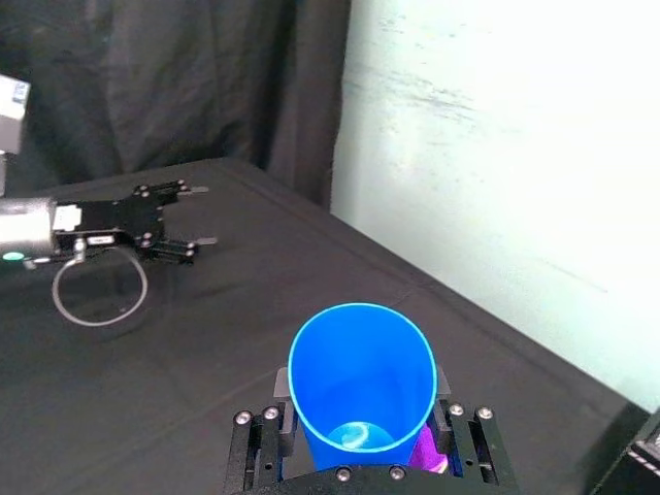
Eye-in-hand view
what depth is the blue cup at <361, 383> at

19.3 cm

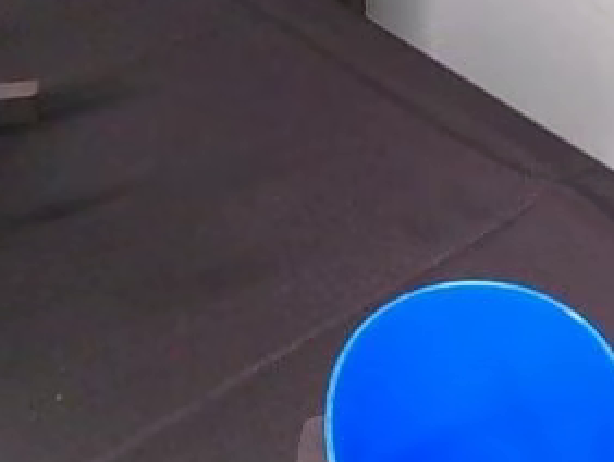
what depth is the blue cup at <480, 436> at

19.0 cm

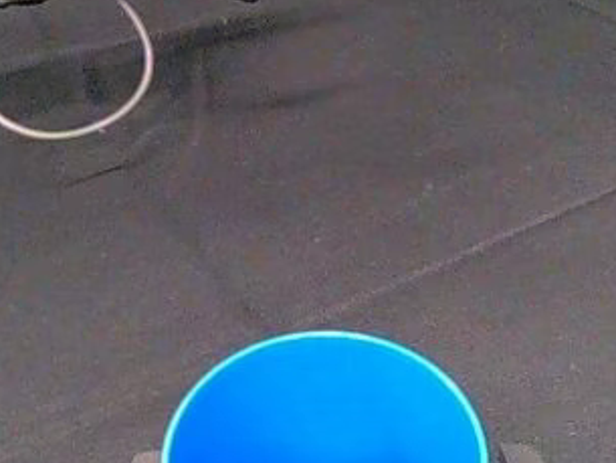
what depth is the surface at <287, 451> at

19.7 cm

